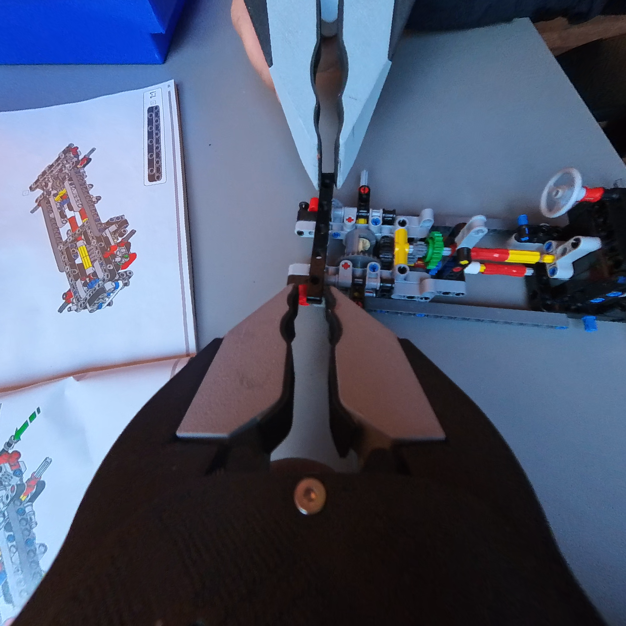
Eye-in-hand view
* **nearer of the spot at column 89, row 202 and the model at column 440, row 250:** model at column 440, row 250
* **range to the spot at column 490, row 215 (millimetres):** 187
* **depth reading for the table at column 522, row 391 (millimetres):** 152
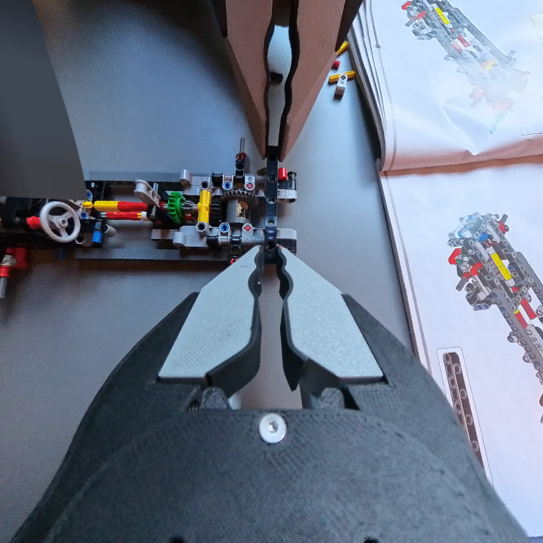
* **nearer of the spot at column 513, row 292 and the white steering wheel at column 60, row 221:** white steering wheel at column 60, row 221
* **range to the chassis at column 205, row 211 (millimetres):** 160
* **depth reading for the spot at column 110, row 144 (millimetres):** 201
